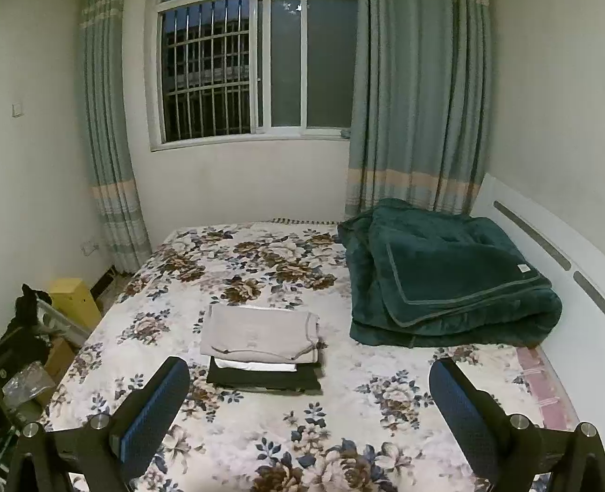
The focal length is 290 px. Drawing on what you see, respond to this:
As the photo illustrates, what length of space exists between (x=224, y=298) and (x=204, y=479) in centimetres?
72.9

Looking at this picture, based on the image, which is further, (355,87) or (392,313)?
(355,87)

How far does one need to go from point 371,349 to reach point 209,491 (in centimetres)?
67.5

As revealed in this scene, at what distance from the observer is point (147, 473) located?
47.4 cm

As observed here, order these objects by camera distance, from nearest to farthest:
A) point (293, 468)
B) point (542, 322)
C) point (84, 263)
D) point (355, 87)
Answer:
point (293, 468) → point (542, 322) → point (355, 87) → point (84, 263)

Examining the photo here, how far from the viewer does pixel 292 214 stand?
1937mm

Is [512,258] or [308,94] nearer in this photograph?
[512,258]

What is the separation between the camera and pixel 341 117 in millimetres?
1722

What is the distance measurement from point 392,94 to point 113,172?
1.95 metres

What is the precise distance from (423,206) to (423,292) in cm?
110.8

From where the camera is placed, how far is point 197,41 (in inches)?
62.52

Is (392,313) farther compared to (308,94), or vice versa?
(308,94)

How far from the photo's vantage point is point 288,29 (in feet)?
4.80

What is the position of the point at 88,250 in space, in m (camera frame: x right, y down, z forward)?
(-1.706, -0.011, 1.828)

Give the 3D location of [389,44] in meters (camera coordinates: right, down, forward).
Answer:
(0.484, -1.174, 1.299)

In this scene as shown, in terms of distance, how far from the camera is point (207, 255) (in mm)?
1434

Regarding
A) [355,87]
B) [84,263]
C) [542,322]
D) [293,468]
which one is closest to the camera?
[293,468]

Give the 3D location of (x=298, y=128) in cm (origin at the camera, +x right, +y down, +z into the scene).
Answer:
(-2.9, -78.0, 179.4)

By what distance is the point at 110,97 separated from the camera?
1.46m

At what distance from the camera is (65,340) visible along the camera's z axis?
122.3 cm

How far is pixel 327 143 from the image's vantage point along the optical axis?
1.72 m

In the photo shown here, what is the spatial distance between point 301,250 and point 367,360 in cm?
72.0

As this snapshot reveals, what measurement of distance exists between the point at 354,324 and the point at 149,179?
182.3 centimetres
